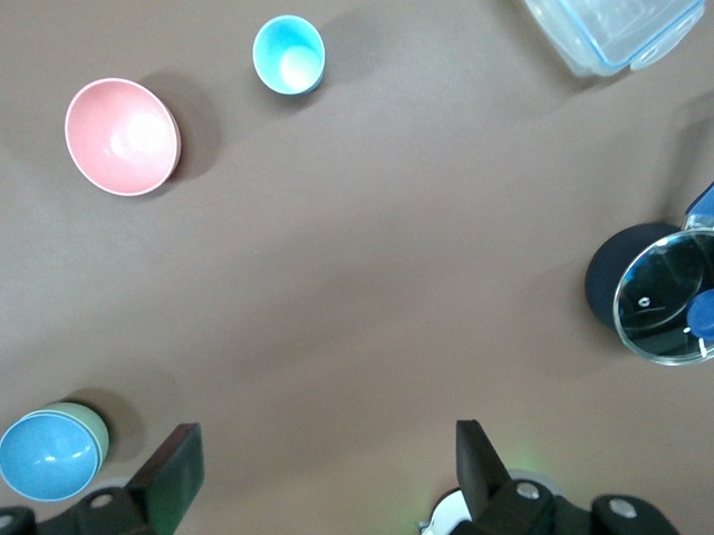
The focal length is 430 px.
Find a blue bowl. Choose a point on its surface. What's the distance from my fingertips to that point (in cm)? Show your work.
Where the fingertips would meet: at (331, 426), depth ≈ 16.4 cm
Blue bowl: at (48, 451), depth ≈ 65.1 cm
Ahead = object depth − fingertip depth = 65.1 − 16.4 = 48.7 cm
Right of the fingertips ≈ -46.3 cm
Down from the fingertips ≈ 21.9 cm
Distance = √(ahead² + right² + down²) = √(48.7² + (-46.3)² + 21.9²) = 70.7 cm
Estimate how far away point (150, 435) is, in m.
0.684
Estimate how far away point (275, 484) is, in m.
0.699
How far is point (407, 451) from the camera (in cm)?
67.3
